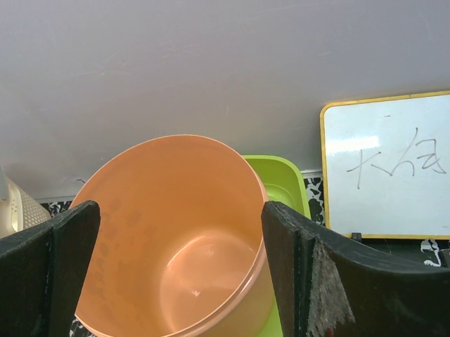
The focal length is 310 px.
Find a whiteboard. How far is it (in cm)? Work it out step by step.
Location: (408, 144)
Edges: (407, 95), (407, 237)
Apparent size = 237 − 95 = 142 px
True size ≈ 20.9 cm
Distance = focal length × true size ÷ apparent size = 310 × 20.9 ÷ 142 = 45.6 cm
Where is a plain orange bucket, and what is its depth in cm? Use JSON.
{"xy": [178, 283], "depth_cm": 51.5}
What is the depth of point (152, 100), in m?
0.510
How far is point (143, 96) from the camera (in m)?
0.504
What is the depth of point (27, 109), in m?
0.556
